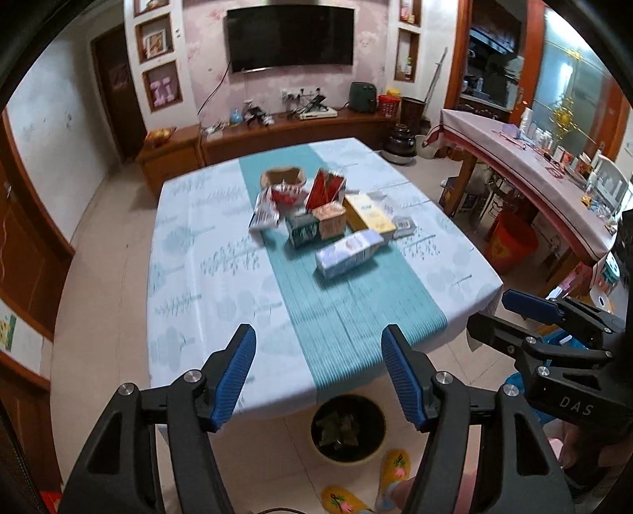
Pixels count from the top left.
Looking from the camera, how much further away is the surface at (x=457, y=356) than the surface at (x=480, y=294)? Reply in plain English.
Along the optical axis, the surface at (x=457, y=356) is offset behind the surface at (x=480, y=294) by 0.546 m.
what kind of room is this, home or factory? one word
home
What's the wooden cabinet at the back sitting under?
It's under the wall-mounted TV.
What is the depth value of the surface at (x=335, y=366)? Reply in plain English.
The z-distance from the camera to the surface at (x=335, y=366) is 0.305 m.
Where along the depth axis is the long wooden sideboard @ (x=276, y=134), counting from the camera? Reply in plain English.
The camera sees the long wooden sideboard @ (x=276, y=134) at a depth of 1.639 m.
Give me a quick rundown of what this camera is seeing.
A fisheye view of a home room, with black gripper fingers with blue pads in front of a cloth-covered table holding small boxes and packets. Behind it are a wooden cabinet and a wall-mounted TV, with a second cluttered table on the right. A round bin and someone's yellow slippers are visible at the bottom.
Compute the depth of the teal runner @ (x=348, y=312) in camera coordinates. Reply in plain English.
The range from the camera to the teal runner @ (x=348, y=312) is 0.356 m.
